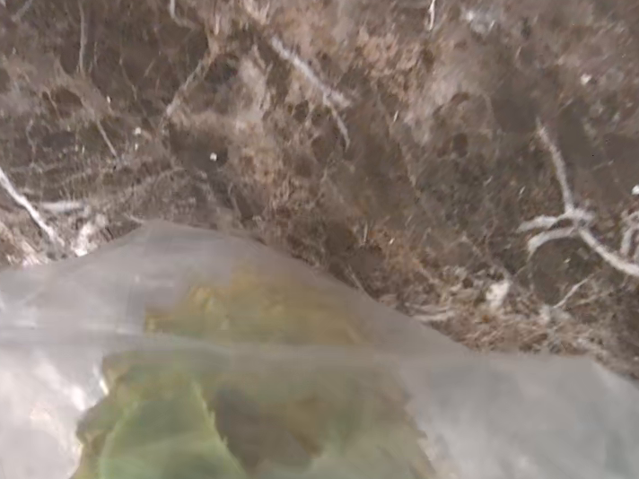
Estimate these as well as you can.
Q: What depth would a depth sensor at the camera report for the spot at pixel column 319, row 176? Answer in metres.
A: 0.310 metres
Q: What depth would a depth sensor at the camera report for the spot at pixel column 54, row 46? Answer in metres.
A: 0.300 metres
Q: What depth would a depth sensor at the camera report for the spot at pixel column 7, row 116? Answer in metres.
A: 0.297 metres
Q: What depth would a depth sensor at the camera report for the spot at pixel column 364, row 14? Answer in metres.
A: 0.313 metres
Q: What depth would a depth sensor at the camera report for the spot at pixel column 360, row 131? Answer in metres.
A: 0.312 metres
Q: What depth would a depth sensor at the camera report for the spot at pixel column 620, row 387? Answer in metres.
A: 0.319 metres
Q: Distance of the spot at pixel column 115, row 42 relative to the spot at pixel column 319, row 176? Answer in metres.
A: 0.118 metres
